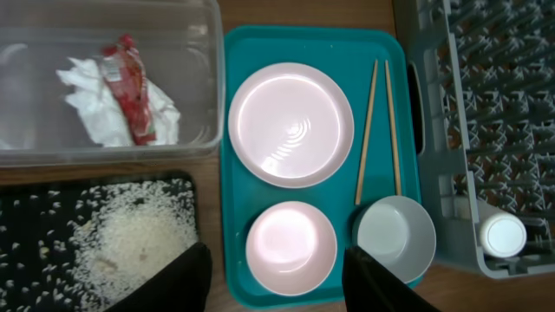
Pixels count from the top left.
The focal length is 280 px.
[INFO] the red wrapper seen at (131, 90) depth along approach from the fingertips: 11.4in
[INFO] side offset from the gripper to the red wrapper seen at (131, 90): 7.4in to the left
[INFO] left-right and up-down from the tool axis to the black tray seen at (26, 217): 12.7in to the left / 6.1in down
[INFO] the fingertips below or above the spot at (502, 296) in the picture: above
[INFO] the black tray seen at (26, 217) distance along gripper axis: 8.4in
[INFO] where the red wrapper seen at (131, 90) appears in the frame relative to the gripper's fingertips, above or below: above
